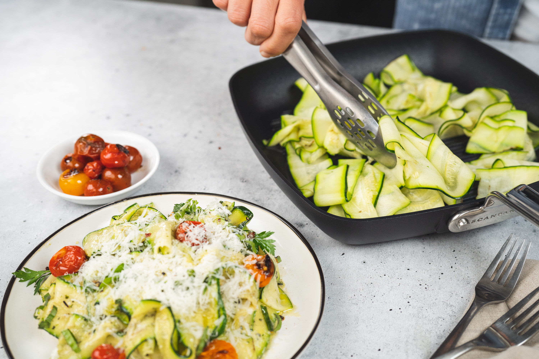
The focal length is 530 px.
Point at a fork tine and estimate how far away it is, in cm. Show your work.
Location: (519, 266)
Edges: (510, 287), (530, 240)
Apparent size = √((530 - 510)² + (287 - 240)²) = 51 px
True size ≈ 4.2 cm
Distance from the camera = focal length × true size / apparent size = 530 × 4.2 / 51 = 43.6 cm
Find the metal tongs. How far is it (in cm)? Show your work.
Location: (340, 95)
Edges: (296, 35), (394, 166)
Apparent size = √((394 - 296)² + (166 - 35)²) = 164 px
True size ≈ 16.3 cm
Distance from the camera = focal length × true size / apparent size = 530 × 16.3 / 164 = 52.7 cm
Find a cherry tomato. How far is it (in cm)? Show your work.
Location: (67, 260)
Edges: (49, 270), (83, 251)
Apparent size = √((83 - 49)² + (270 - 251)²) = 39 px
True size ≈ 3.1 cm
Distance from the camera = focal length × true size / apparent size = 530 × 3.1 / 39 = 42.1 cm
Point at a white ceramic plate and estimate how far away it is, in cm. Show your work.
Location: (109, 137)
Edges: (37, 174), (158, 158)
Apparent size = √((158 - 37)² + (174 - 158)²) = 122 px
True size ≈ 12.9 cm
Distance from the camera = focal length × true size / apparent size = 530 × 12.9 / 122 = 56.0 cm
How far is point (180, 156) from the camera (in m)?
0.622
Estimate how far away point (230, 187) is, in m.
0.574
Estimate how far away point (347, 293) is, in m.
0.456
